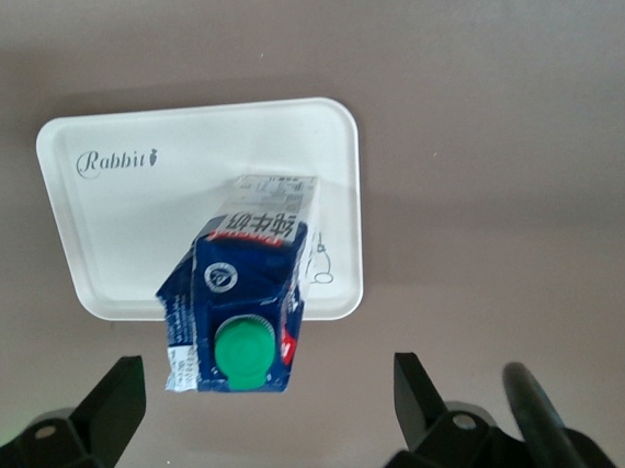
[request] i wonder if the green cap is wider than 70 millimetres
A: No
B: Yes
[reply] A: No
